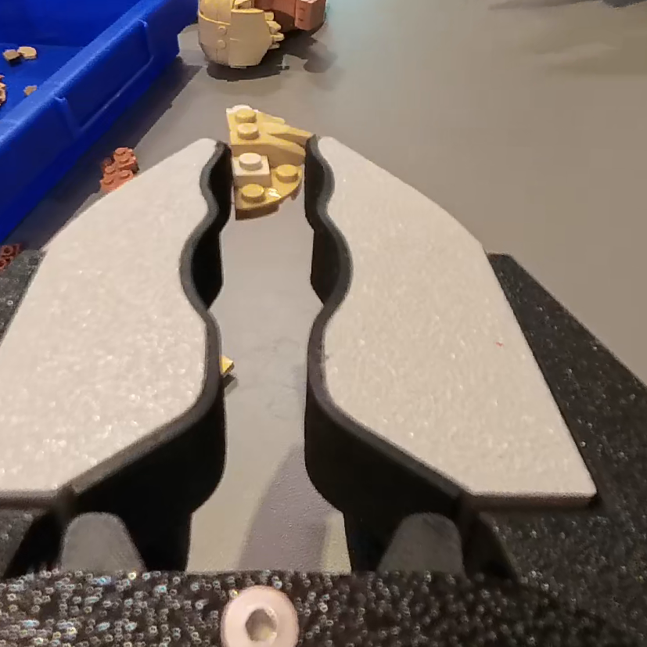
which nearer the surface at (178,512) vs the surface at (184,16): the surface at (178,512)
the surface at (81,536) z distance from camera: 2.4 inches
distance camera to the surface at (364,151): 11.5 inches
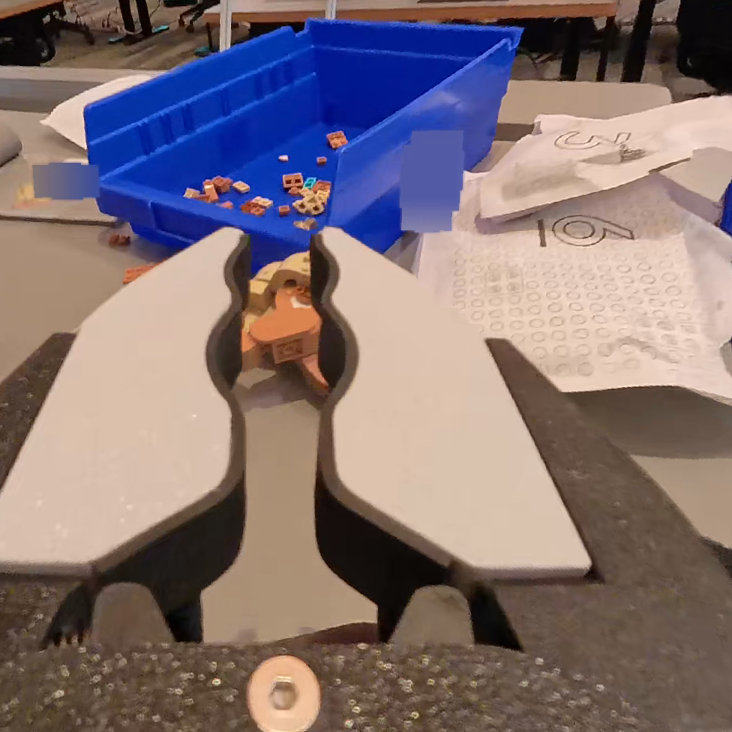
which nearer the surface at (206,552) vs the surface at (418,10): the surface at (206,552)
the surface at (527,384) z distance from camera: 3.7 inches
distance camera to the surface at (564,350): 11.2 inches
